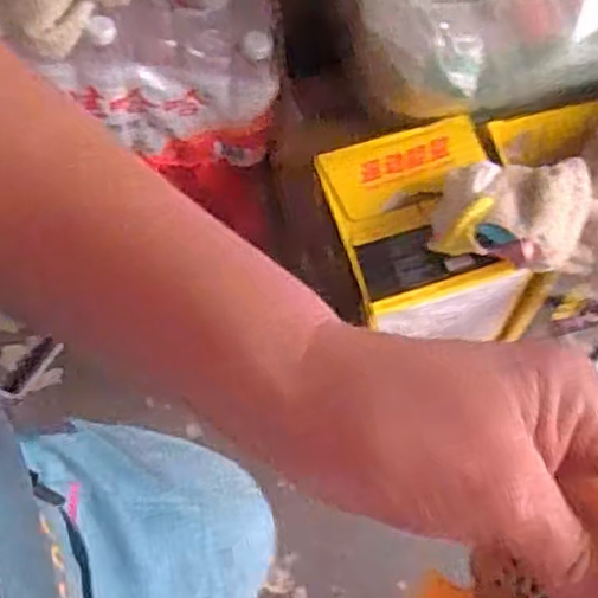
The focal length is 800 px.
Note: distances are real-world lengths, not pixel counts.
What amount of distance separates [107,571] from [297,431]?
1.309 feet

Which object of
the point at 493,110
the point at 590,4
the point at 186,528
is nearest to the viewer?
the point at 186,528

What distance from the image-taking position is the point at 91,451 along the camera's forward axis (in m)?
0.55

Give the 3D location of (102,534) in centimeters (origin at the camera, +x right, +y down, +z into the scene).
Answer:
(-13.3, 16.0, 56.7)

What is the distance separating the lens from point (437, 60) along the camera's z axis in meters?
0.84

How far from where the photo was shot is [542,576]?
20.7 cm

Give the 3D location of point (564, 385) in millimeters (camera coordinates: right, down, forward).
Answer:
(73, 24, 219)

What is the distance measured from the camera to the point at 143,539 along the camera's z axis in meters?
0.59

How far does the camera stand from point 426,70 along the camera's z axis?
84.2 cm

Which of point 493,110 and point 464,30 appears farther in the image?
point 493,110

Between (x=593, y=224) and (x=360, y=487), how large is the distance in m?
0.81

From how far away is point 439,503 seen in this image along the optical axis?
0.21 metres

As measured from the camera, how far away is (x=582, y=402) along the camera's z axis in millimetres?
218

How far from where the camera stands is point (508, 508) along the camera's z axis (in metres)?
0.20

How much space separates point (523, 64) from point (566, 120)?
252 millimetres

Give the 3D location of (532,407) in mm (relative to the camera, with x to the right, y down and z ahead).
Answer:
(63, 29, 214)

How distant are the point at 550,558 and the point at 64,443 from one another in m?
0.40

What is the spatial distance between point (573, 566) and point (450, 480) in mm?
38

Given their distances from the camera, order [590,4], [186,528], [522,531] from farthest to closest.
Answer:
1. [590,4]
2. [186,528]
3. [522,531]

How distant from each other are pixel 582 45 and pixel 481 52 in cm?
10.9

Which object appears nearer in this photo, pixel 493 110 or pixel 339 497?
pixel 339 497

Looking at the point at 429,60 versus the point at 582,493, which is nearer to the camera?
the point at 582,493

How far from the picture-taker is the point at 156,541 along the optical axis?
0.60 m
